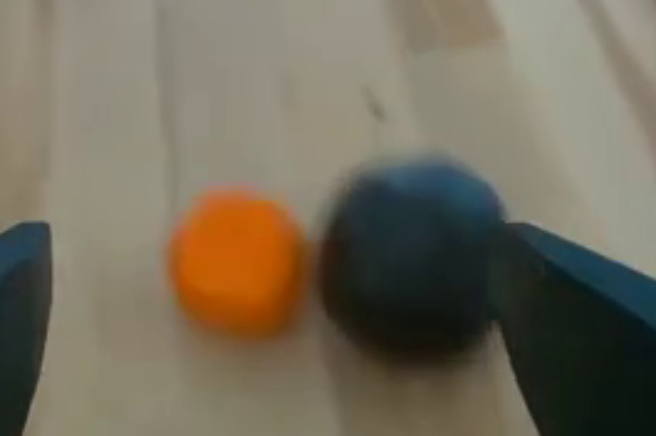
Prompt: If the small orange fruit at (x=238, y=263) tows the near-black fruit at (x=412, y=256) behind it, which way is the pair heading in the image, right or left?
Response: left

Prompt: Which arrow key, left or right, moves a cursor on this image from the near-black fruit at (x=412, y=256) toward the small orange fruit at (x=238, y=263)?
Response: left

